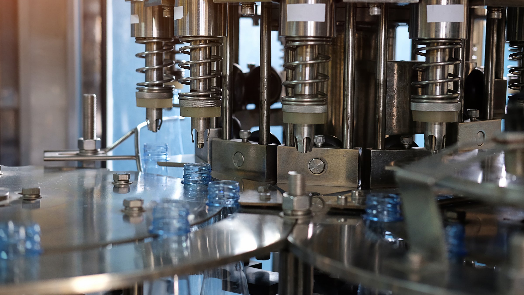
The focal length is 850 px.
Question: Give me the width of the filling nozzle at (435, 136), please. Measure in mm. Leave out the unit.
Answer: 19

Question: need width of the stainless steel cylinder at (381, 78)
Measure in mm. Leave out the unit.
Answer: 11

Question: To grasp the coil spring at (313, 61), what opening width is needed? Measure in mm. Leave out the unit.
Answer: 40

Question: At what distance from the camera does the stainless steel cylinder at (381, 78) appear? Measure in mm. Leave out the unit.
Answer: 819

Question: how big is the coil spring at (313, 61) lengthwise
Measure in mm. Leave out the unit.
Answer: 60

